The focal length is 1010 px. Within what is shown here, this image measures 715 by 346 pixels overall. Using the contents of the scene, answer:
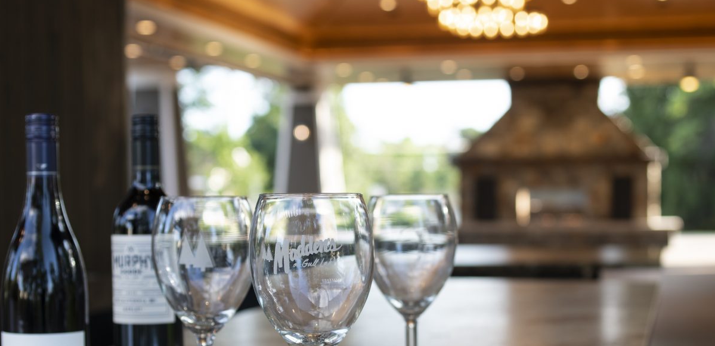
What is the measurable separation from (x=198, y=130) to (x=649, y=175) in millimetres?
14734

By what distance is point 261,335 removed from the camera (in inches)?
64.7

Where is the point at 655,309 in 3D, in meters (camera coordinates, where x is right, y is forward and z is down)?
(0.58, 1.97, 0.27)

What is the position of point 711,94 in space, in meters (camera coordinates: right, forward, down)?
(8.33, 23.82, -1.84)

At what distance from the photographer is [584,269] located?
3201 millimetres

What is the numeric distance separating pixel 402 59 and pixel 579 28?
2337mm

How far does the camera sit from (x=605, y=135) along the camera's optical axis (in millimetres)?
14403

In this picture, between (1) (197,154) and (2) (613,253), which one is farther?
(1) (197,154)

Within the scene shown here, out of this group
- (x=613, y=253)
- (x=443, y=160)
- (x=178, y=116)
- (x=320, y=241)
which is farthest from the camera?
(x=443, y=160)

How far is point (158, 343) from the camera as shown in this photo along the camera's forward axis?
106 cm

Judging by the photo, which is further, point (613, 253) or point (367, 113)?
point (367, 113)

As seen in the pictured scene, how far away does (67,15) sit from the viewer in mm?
3256

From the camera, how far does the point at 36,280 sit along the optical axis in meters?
1.00

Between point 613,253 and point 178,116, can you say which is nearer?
point 613,253

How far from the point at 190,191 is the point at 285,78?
84.2 inches

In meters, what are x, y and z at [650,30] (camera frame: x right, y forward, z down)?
(3.73, 12.92, -1.82)

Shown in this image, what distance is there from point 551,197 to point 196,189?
6.35m

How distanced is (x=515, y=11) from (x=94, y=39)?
16.2 feet

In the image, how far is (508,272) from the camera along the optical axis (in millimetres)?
3237

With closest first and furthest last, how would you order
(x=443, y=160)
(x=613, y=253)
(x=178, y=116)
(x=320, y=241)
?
(x=320, y=241) < (x=613, y=253) < (x=178, y=116) < (x=443, y=160)

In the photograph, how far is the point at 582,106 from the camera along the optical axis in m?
14.5

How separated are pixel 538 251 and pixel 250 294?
4.95 feet

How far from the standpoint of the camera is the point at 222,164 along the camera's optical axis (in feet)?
86.6
